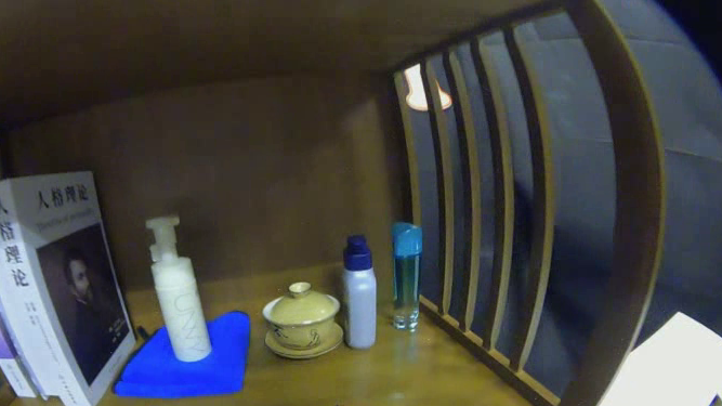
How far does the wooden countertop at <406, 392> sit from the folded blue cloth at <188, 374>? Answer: Straight line: 21.4 cm.
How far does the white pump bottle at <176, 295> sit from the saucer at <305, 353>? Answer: Straight line: 15.3 cm.
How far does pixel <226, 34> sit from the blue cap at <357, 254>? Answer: Straight line: 27.1 cm.
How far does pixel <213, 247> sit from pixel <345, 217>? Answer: Straight line: 17.7 cm.
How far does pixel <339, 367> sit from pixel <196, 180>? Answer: Straight line: 30.1 cm.
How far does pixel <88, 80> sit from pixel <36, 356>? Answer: Straight line: 31.9 cm.
